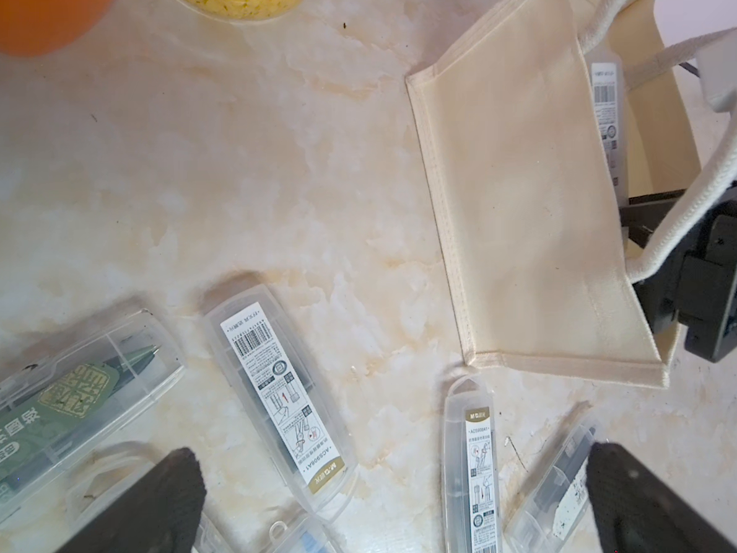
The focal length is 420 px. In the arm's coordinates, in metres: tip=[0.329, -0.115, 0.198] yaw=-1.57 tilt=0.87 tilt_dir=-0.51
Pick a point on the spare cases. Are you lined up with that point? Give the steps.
Spare cases: at (282, 398)
Spot straight below the gripper: (243, 405)
Gap right in the picture ≈ 0.020 m
Gap up in the picture ≈ 0.003 m
Picture right, in the arm's axes = (cos(yaw), sin(yaw)) = (cos(-1.57), sin(-1.57)) = (0.001, -1.000)
Picture up, in the arm's axes = (-sin(yaw), cos(yaw)) = (1.000, 0.001)
Move = gap right · picture right + gap up · picture up = 0.020 · (0.001, -1.000) + 0.003 · (1.000, 0.001) = (0.003, -0.020) m
Target = tip + move = (0.329, -0.115) + (0.003, -0.020) = (0.332, -0.135) m
Distance to move = √(0.003² + (-0.020)²) = 0.02022 m
Lined up (within 0.02 m)? 0.02022 ≥ 0.02, so no
